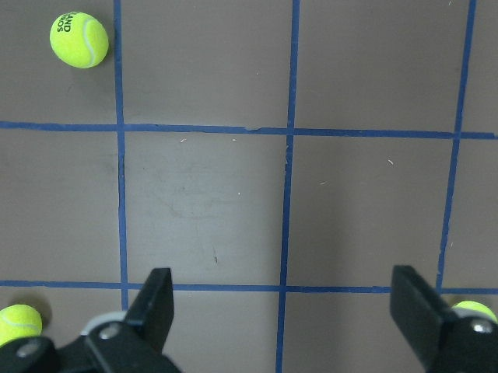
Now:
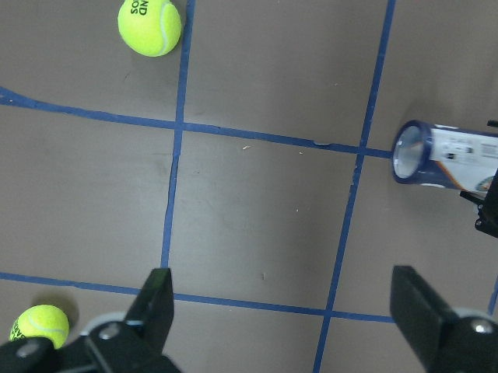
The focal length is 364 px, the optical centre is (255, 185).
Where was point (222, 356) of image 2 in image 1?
[189, 340]
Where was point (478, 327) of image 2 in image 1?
on the gripper
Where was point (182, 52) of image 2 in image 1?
[115, 62]
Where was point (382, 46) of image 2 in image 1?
[293, 34]
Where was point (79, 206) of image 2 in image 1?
[41, 210]
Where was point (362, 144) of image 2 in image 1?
[290, 125]
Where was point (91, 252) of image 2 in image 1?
[56, 252]
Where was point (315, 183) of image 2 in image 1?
[251, 166]
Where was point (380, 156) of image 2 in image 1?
[307, 134]
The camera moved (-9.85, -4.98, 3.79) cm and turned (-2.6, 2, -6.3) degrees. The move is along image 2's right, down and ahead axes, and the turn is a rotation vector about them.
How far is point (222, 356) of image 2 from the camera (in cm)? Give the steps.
Match in image 1: (189, 340)
Lens distortion: small
Without the rotation = (189, 340) rotated by (2.6, -2, 6.3) degrees = (161, 313)
Parallax in x = 161 - 222 = -61 px
Pixels from centre = 161 - 255 = -94 px
Depth = (focal length * move right - pixels from centre * move ahead) / parallax = (364 * (-9.85) - (-94) * 3.79) / (-61) = (-3585.4 - (-356.26)) / (-61) = -3229.14 / (-61) = 52.9 cm
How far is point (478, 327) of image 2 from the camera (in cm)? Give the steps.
Match in image 1: it moves with the camera, so can't triangulate
Depth by eye ~ 9.7 cm
